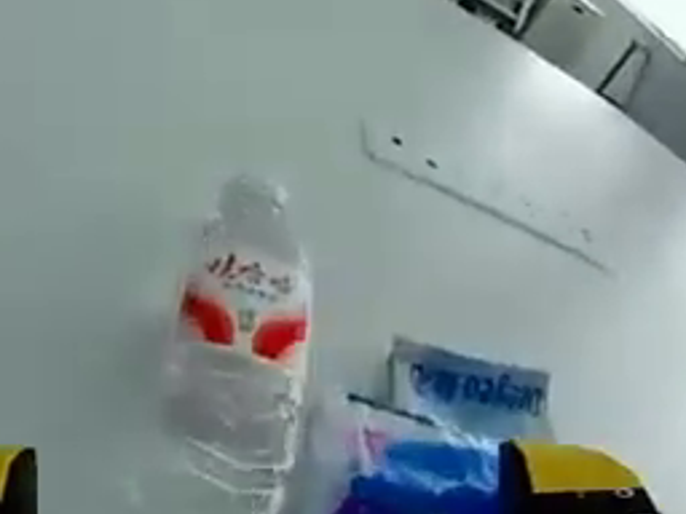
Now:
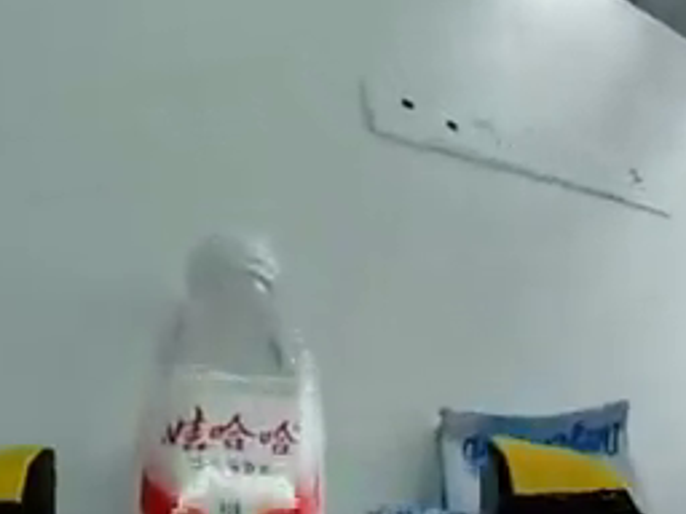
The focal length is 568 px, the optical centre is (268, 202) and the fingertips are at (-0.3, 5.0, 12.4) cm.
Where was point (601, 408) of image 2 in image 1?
[524, 369]
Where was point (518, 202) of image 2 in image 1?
[482, 231]
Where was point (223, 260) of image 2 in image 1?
[249, 191]
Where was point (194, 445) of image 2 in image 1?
[226, 275]
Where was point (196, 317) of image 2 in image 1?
[224, 227]
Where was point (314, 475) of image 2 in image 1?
[305, 315]
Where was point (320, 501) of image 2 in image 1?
[306, 337]
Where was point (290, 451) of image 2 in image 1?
[290, 293]
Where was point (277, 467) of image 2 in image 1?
[281, 299]
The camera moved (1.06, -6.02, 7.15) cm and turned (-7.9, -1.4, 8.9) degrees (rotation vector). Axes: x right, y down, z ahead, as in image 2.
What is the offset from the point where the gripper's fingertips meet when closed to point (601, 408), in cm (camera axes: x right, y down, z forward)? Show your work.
Same point in image 1: (524, 369)
Lens distortion: too large to triangulate
Depth by eye: about 20.3 cm
Right of the camera: about 14.4 cm
Down from the camera: about 8.9 cm
Offset = (right, down, depth) - fingertips = (14.4, 8.9, 20.3) - (-0.3, 5.0, 12.4) = (14.7, 3.9, 7.9) cm
Would the fingertips close on that exact spot? no
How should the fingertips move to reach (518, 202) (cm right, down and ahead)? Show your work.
Same point in image 1: (482, 231)
Lens distortion: significant, but it mostly cancels in the depth
Without the rotation = (482, 231) rotated by (7.9, 1.4, -8.9) degrees = (495, 118)
Parallax in y = 118 - 202 = -84 px
Pixels from centre = 118 - 202 = -84 px
Depth = (focal length * move down - pixels from centre * move ahead) / parallax = (568 * (-6.02) - (-84) * 7.15) / (-84) = (-3419.36 - (-600.6)) / (-84) = -2818.76 / (-84) = 33.6 cm
Right of the camera: about 15.9 cm
Down from the camera: about 0.0 cm
Offset = (right, down, depth) - fingertips = (15.9, 0.0, 33.6) - (-0.3, 5.0, 12.4) = (16.2, -5.0, 21.2) cm
Would the fingertips close on that exact spot? no
